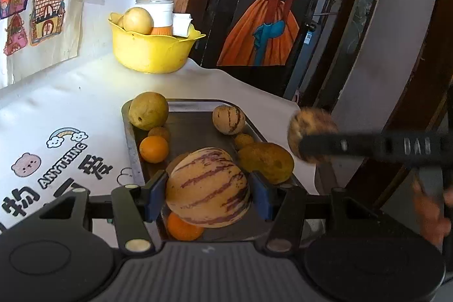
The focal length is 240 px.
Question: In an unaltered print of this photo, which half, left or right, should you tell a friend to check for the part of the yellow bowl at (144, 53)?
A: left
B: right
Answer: A

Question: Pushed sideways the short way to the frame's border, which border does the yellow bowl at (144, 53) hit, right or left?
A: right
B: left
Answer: B

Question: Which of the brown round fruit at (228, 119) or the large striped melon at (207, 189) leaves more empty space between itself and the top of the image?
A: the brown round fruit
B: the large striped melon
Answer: B

